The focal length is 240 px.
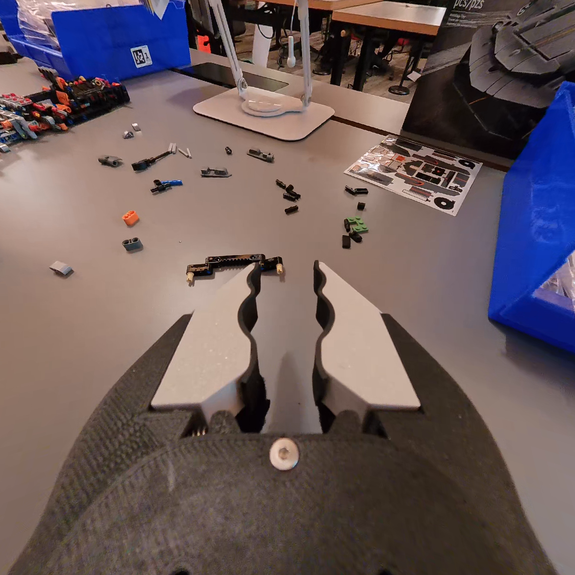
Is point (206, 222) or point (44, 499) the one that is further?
point (206, 222)

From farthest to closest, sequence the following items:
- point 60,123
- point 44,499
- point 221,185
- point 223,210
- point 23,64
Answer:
1. point 23,64
2. point 60,123
3. point 221,185
4. point 223,210
5. point 44,499

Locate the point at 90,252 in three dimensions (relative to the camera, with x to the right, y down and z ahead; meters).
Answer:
(-0.190, -0.033, 0.232)

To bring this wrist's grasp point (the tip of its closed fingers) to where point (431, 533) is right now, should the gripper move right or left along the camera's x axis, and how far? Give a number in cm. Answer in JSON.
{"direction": "right", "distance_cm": 2.3}

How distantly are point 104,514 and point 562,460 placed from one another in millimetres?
236

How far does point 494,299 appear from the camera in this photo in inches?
8.05

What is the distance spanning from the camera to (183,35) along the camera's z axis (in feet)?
1.826

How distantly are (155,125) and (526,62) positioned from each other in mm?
527

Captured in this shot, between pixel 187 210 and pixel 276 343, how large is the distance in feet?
0.627

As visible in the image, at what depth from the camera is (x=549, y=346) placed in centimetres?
19.2

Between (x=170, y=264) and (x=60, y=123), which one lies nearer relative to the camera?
(x=170, y=264)

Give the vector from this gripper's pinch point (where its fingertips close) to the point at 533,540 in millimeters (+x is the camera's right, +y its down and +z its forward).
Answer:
(43, 59, -110)

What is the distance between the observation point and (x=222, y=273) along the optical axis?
0.224 m

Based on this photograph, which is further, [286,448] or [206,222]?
[206,222]

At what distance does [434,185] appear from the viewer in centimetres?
32.4

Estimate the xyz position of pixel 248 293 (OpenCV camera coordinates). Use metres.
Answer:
(-0.017, 0.002, 0.104)

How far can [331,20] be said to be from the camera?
1.411 metres

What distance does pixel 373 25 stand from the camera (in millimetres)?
1231

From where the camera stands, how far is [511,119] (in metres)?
0.344

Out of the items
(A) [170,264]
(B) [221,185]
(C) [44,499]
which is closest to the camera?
(C) [44,499]

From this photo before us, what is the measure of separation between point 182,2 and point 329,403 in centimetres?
82.2

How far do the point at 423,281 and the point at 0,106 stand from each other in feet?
2.067

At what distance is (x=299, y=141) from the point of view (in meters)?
0.385

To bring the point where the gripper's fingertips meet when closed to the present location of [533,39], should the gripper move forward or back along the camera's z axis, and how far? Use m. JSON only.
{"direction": "forward", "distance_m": 0.137}

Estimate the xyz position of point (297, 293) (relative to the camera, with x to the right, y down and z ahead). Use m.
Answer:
(0.009, 0.006, 0.214)

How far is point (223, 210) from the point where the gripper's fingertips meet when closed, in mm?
162

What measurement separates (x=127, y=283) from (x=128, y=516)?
0.211 m
